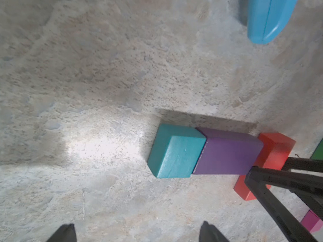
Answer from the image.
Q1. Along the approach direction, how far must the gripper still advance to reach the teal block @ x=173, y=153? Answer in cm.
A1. 3.4 centimeters more.

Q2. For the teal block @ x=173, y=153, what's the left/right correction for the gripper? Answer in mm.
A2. Roughly 20 millimeters right for the teal block @ x=173, y=153.

